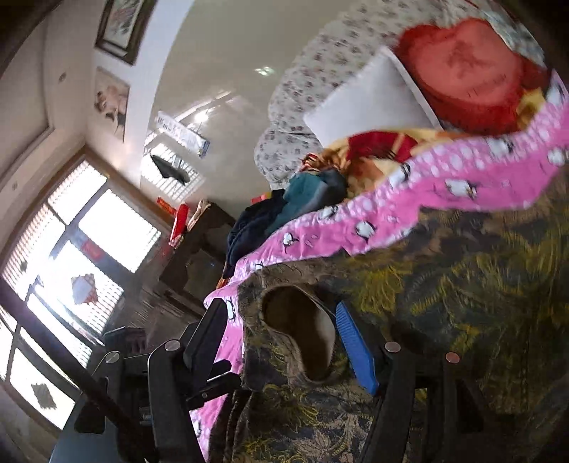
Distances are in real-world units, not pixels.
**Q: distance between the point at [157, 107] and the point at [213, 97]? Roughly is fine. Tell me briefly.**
Straight line: 55 centimetres.

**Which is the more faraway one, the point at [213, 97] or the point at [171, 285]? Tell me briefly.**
The point at [171, 285].

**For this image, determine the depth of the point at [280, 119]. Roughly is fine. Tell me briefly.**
79 centimetres or so.

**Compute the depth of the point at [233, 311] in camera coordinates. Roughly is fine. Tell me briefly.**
About 41 centimetres.

